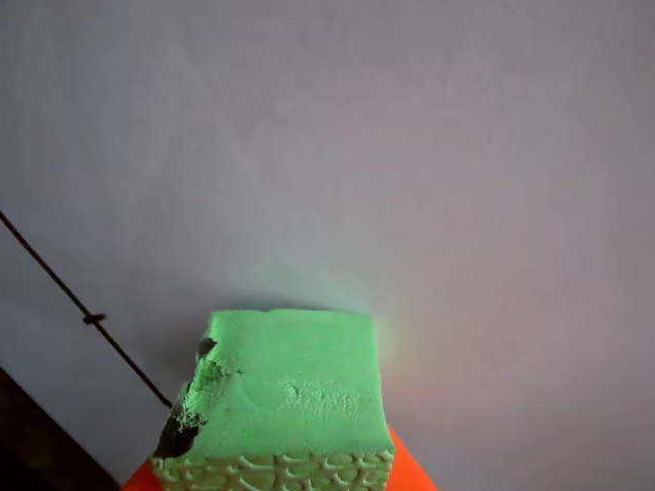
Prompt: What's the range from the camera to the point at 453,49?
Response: 12 centimetres

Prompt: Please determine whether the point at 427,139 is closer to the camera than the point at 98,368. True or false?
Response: True

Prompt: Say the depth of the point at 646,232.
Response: 14 centimetres

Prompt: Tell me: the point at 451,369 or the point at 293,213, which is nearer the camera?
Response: The point at 293,213

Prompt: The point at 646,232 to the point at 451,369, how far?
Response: 10 centimetres

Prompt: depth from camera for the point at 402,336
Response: 17 centimetres

